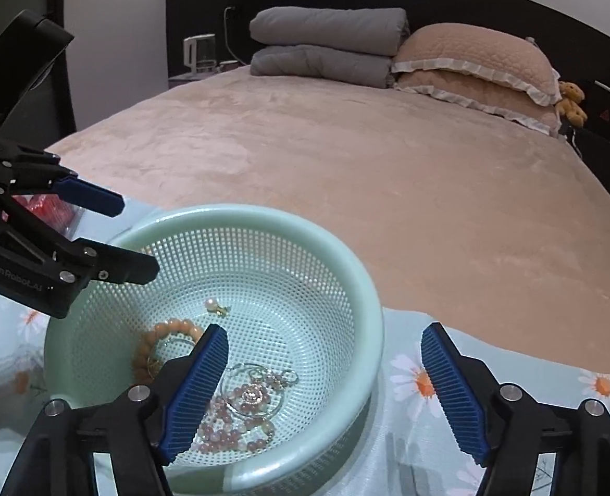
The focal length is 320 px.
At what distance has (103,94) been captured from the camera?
1.560 meters

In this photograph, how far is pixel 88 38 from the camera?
1259 millimetres

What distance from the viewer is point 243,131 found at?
23.59 inches

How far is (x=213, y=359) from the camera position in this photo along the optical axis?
0.323 feet

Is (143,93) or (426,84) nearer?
(426,84)

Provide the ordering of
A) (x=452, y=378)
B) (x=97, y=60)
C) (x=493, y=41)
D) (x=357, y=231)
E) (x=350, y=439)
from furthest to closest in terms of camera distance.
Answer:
(x=97, y=60), (x=493, y=41), (x=357, y=231), (x=350, y=439), (x=452, y=378)

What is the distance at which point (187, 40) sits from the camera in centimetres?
138.0

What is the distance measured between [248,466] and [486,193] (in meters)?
0.493

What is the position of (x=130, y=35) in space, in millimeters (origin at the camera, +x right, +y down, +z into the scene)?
(-1169, -1384, 1529)

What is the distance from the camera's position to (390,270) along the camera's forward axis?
30.5cm

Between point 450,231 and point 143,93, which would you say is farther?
point 143,93

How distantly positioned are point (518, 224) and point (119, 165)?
0.657 metres

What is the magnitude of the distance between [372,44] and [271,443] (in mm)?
1271

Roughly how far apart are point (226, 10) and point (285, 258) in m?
1.930

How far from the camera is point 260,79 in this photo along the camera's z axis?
112.3cm

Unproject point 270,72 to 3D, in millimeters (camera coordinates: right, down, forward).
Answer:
(-151, -737, 1198)

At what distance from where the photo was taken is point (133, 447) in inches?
2.16

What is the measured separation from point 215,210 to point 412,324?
18.3cm

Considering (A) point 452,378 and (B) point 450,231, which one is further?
(B) point 450,231

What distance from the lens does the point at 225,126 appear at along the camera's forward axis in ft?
2.076

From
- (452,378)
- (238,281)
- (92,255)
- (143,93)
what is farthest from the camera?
(143,93)

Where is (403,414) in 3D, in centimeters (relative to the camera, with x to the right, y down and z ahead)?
(6.5, 11.4, 18.9)

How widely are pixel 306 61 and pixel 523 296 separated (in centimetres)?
119.6
